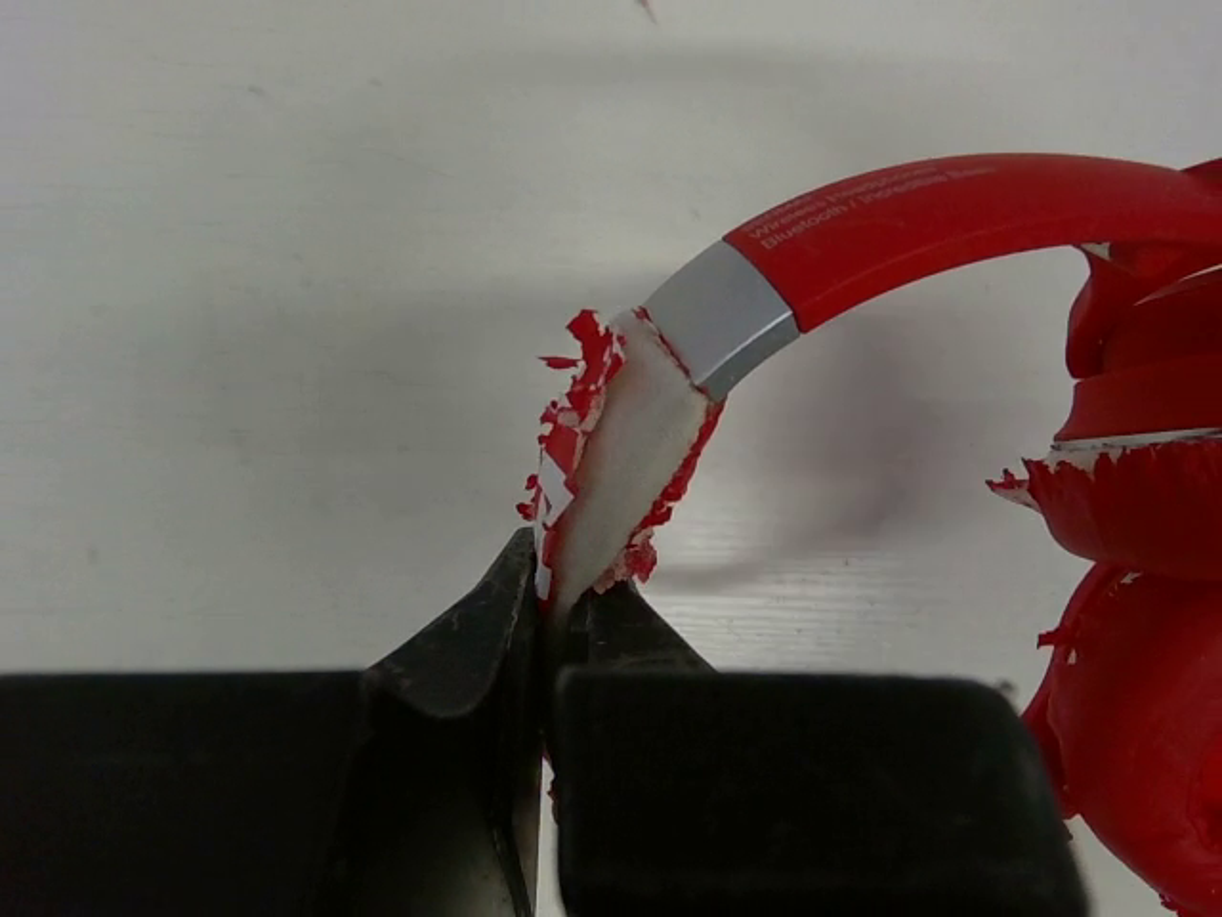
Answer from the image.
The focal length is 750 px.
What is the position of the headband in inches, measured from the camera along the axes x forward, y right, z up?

(3.7, 1.8, 1.3)

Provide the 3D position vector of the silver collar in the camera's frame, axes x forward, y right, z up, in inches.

(3.7, 0.6, 0.7)

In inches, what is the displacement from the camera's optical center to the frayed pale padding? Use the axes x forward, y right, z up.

(3.8, 0.1, 0.1)

